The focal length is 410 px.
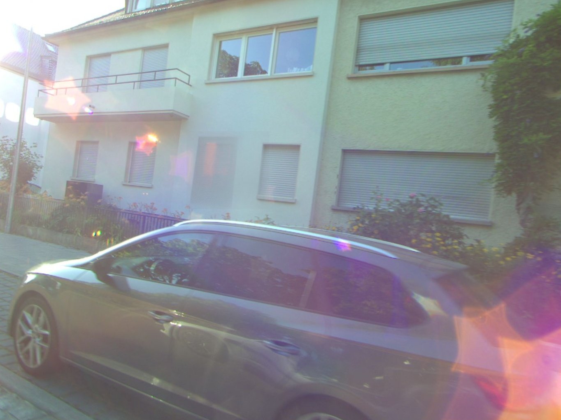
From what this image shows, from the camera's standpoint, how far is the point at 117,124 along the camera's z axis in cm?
1372

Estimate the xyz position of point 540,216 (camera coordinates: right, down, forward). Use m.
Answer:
(4.91, 0.12, 7.89)

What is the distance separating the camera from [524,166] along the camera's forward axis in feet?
23.4

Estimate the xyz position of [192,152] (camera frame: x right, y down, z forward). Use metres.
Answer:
(-2.57, -1.62, 11.81)

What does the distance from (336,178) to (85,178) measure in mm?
9809

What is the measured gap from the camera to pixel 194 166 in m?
11.7

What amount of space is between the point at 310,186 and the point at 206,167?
3.40 meters

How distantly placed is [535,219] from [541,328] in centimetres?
232

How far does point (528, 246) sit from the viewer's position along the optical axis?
23.7 ft

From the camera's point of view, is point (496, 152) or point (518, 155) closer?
point (518, 155)

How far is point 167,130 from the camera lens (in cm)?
1258

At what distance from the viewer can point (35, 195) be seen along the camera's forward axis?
13.6 metres

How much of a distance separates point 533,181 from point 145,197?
10343mm

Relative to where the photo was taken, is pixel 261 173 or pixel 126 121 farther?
pixel 126 121

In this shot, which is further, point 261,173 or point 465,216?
point 261,173

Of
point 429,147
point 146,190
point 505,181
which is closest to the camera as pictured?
point 505,181

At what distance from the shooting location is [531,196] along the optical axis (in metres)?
7.25

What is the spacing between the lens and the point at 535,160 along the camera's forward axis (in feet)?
22.9

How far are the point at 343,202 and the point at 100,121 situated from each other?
914 cm

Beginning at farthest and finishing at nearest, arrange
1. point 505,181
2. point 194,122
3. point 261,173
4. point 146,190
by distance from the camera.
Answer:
1. point 146,190
2. point 194,122
3. point 261,173
4. point 505,181

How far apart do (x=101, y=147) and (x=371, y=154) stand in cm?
958

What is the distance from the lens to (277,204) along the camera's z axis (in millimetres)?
10308

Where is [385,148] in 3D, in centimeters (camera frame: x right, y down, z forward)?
(233, -132, 925)
